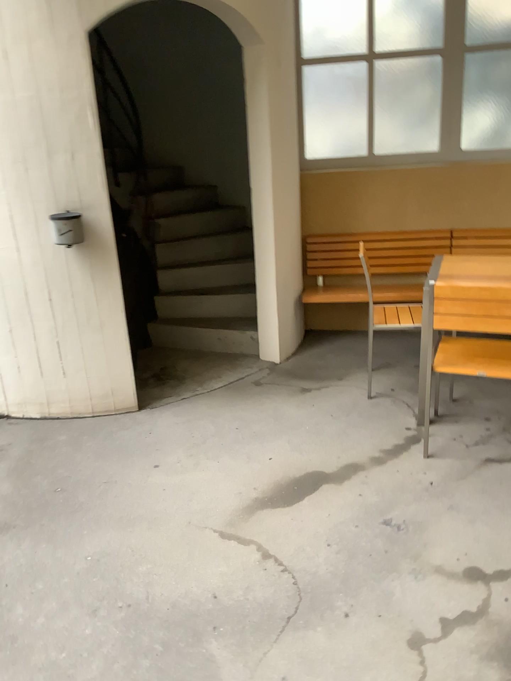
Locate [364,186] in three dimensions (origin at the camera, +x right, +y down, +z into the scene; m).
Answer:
(0.82, -1.10, 4.22)

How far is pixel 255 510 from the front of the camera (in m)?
2.31

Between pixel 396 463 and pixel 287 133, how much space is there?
2.51 m

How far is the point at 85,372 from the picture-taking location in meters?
3.19

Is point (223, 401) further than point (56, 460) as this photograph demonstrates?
Yes

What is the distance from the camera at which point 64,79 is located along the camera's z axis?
2725 mm

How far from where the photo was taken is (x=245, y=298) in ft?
14.6

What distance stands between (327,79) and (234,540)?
11.1ft

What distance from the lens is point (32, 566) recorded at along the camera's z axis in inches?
81.3

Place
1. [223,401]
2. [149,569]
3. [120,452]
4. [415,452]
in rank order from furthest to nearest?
[223,401]
[120,452]
[415,452]
[149,569]

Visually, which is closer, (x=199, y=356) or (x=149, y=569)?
(x=149, y=569)

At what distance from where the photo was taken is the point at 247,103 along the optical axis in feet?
11.3

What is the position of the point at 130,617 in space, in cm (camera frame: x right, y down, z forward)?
(-40, 91, 180)

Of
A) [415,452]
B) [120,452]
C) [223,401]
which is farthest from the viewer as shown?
[223,401]

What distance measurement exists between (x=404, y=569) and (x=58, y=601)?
1.17m

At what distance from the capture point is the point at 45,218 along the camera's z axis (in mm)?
2891

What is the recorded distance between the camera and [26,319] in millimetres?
3084

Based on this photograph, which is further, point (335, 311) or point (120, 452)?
point (335, 311)

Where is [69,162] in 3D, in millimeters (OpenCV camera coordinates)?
(-931, -859, 2842)

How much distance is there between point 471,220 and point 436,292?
1.91 meters

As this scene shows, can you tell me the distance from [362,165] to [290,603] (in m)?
3.27

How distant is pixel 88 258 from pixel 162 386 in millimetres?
1025

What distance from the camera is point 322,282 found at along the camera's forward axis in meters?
4.32
